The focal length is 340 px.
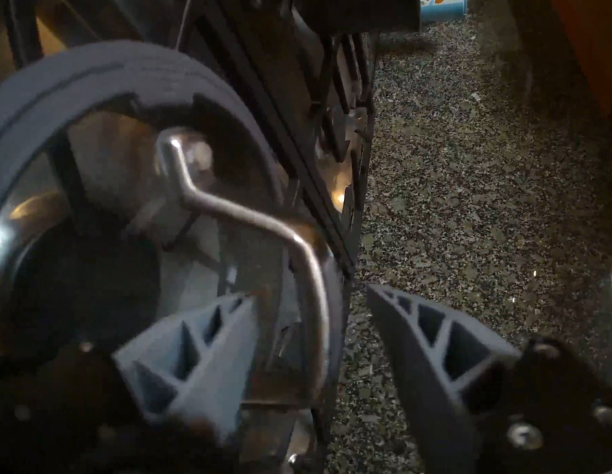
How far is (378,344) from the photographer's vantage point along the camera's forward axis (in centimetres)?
48.9

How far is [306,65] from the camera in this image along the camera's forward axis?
0.281 metres

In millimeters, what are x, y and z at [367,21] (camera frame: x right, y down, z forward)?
(46, -163, 229)

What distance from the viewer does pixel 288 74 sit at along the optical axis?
0.255 meters

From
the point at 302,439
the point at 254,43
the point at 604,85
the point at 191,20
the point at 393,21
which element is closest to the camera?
the point at 191,20

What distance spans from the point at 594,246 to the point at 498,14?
2.091 ft

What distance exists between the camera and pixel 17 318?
0.092 meters

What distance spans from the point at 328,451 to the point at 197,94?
0.494 m

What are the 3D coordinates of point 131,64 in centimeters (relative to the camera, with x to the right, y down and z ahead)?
(-4.4, -4.2, 7.5)

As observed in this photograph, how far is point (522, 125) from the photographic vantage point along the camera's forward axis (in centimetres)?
56.4

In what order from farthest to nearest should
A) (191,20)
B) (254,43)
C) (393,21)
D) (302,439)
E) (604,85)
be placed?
(604,85), (302,439), (393,21), (254,43), (191,20)

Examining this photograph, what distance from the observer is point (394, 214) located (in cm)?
56.9

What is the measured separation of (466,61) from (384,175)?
1.171ft

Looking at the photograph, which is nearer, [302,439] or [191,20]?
[191,20]

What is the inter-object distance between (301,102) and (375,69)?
0.566 m

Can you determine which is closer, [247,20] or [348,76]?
[247,20]

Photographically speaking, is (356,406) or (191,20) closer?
(191,20)

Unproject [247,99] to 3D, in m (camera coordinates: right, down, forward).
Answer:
(-0.036, -0.081, 0.191)

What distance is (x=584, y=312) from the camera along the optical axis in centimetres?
41.3

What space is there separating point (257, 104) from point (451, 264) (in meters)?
0.417

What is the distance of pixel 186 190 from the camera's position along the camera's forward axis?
3.13 inches

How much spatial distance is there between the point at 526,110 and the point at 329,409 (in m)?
0.622

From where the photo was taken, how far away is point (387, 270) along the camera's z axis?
1.743 ft
